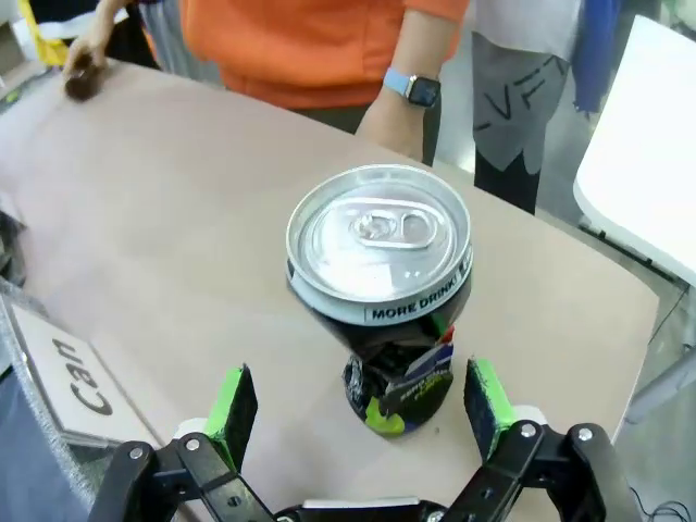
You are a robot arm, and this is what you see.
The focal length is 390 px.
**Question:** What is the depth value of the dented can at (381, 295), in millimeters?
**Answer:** Looks like 101 mm.

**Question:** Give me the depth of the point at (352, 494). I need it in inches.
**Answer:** Roughly 7.1 in.

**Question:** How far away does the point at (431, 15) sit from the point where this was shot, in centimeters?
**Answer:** Around 36.3 cm.

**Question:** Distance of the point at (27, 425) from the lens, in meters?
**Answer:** Close to 0.198 m.

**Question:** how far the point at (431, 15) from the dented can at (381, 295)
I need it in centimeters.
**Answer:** Just about 39.4 cm.

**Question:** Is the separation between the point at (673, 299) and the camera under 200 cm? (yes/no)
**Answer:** yes

